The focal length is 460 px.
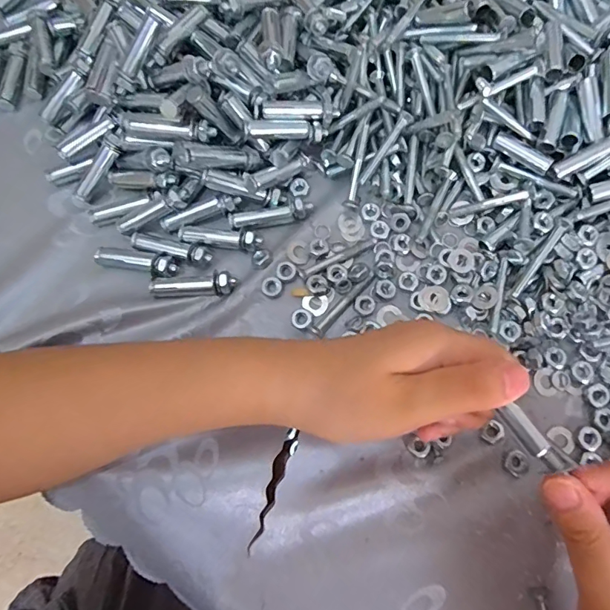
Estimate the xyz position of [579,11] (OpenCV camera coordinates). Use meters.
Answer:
(0.186, -0.199, 0.296)

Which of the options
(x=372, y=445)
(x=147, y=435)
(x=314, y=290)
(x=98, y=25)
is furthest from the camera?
(x=98, y=25)

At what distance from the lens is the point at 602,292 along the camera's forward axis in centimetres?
27.5

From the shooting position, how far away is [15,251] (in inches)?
13.07

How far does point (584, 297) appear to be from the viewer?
27.3 cm

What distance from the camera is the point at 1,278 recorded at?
0.328 meters

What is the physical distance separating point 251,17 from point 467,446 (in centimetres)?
32.9

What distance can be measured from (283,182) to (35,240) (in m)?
0.173

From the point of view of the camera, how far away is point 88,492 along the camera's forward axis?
0.292 metres

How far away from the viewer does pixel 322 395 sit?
20.3cm

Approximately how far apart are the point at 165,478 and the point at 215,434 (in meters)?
0.036

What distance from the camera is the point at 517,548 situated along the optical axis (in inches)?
9.80

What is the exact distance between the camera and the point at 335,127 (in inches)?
12.58

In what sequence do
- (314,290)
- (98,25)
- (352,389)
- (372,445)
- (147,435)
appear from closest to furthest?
1. (352,389)
2. (147,435)
3. (372,445)
4. (314,290)
5. (98,25)

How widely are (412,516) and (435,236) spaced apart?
0.174 meters

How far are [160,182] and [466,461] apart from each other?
0.259 metres

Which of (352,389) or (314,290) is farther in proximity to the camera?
(314,290)

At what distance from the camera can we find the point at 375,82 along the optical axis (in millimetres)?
323

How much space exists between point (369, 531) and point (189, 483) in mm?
106

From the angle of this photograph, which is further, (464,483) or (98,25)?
(98,25)

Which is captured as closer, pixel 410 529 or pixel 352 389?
pixel 352 389

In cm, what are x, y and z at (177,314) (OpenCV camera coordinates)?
(-8.1, 0.6, 30.8)

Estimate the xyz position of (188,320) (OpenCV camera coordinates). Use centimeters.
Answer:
(-7.3, 1.0, 30.6)
